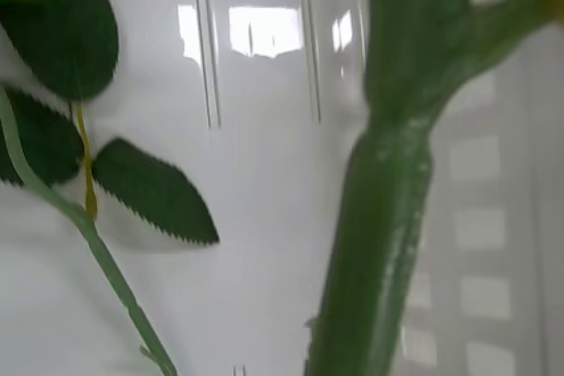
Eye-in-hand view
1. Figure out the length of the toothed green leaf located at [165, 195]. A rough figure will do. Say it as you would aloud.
fifty-five millimetres
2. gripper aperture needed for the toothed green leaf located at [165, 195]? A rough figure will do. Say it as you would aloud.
twenty-four millimetres
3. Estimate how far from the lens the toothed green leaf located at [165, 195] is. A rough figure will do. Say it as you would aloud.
two hundred six millimetres
